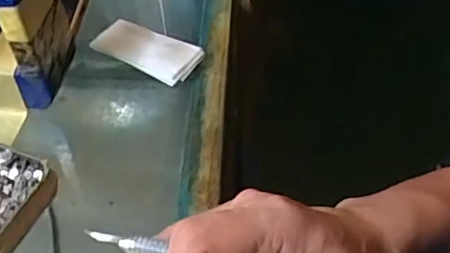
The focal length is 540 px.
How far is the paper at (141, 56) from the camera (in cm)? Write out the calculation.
Endpoints: (106, 29), (193, 70)
Actual size ≈ 6.5 cm
Size in pixels = √((193 - 106)² + (70 - 29)²) = 96 px
Distance from the camera = focal length · actual size / size in pixels = 540 · 6.5 / 96 = 36.6 cm
